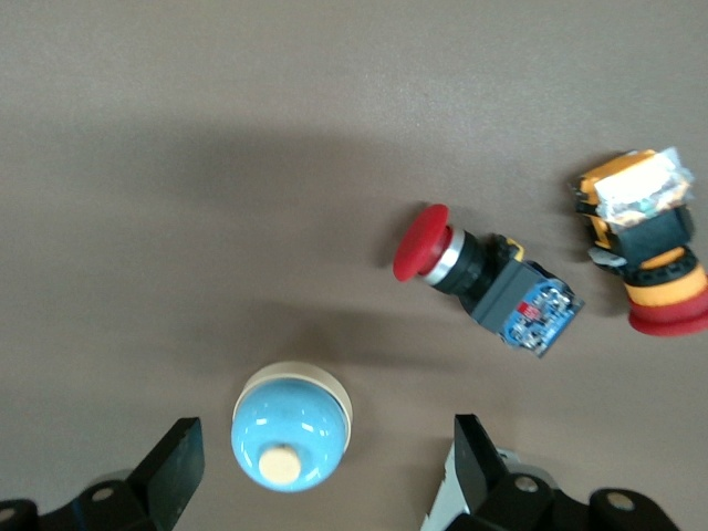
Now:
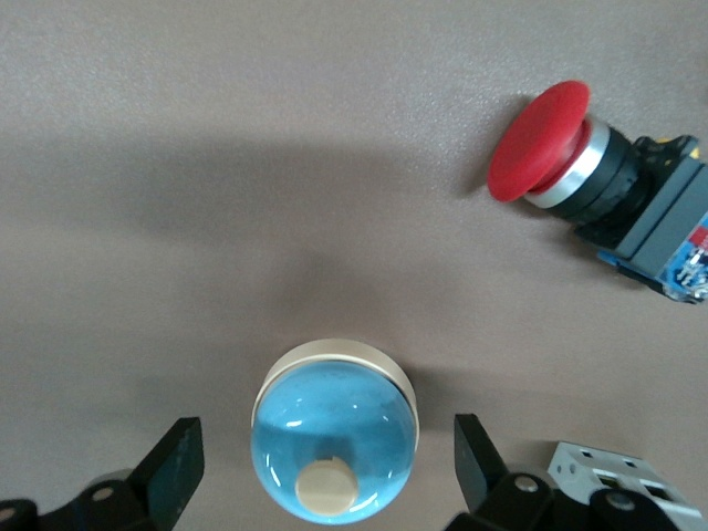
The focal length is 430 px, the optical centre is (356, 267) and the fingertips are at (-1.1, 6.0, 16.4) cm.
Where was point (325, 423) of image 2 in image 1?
[283, 423]
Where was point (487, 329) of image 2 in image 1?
[402, 356]
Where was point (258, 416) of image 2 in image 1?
[237, 414]
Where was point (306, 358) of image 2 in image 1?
[274, 376]
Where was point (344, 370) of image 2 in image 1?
[298, 386]
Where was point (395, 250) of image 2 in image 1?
[336, 302]
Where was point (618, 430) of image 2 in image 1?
[496, 430]
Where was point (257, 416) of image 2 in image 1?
[236, 414]
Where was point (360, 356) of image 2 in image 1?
[311, 376]
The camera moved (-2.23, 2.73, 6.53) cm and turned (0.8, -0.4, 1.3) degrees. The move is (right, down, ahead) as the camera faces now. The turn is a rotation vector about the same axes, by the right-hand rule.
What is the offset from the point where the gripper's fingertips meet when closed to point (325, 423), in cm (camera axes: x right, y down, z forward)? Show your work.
Match in image 1: (283, 423)
Lens distortion: small
With the camera's turn undone = (283, 423) rotated by (-0.8, 0.4, -1.3) degrees = (289, 431)
Shift in x = 289 - 325 = -36 px
Pixels from centre = 289 - 356 = -67 px
Depth = (focal length · move right - pixels from centre · move ahead) / shift = (430 · (-2.23) - (-67) · 6.53) / (-36) = (-958.9 - (-437.51)) / (-36) = -521.39 / (-36) = 14.5 cm
Right of the camera = (x - centre x) · depth / focal length = (325 - 356) · 14.5 / 430 = -1.0 cm
Down from the camera = (y - centre y) · depth / focal length = (423 - 267) · 14.5 / 430 = 5.3 cm
Offset = (right, down, depth) - fingertips = (-1.0, 5.3, 14.5) - (-1.1, 6.0, 16.4) = (0.1, -0.7, -1.9) cm
Between the fingers? yes
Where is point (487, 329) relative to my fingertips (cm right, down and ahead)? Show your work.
Match in image 1: (402, 356)
Lens distortion: small
With the camera's turn undone = (402, 356) rotated by (-0.8, 0.4, -1.3) degrees = (407, 361)
Shift in x = 407 - 487 = -80 px
Pixels from centre = 407 - 356 = 51 px
Depth = (focal length · move right - pixels from centre · move ahead) / shift = (430 · (-2.23) - 51 · 6.53) / (-80) = (-958.9 - 333.03) / (-80) = -1291.93 / (-80) = 16.1 cm
Right of the camera = (x - centre x) · depth / focal length = (487 - 356) · 16.1 / 430 = 4.9 cm
Down from the camera = (y - centre y) · depth / focal length = (329 - 267) · 16.1 / 430 = 2.3 cm
Offset = (right, down, depth) - fingertips = (4.9, 2.3, 16.1) - (-1.1, 6.0, 16.4) = (6.0, -3.7, -0.3) cm
Between the fingers? no
